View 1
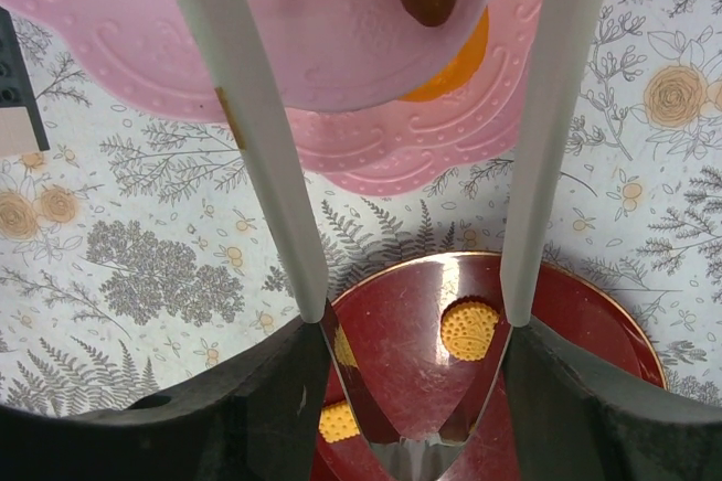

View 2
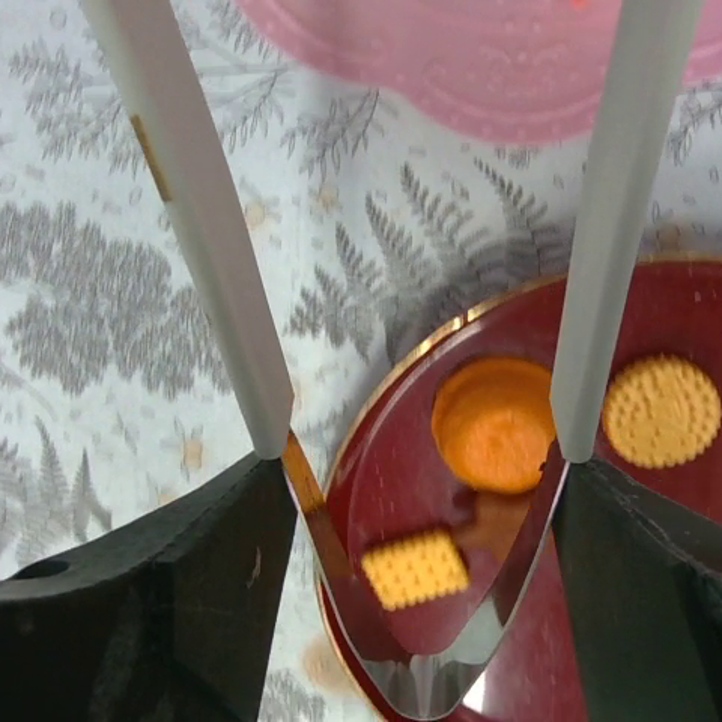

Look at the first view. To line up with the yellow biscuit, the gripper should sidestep right.
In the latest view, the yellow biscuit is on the right.
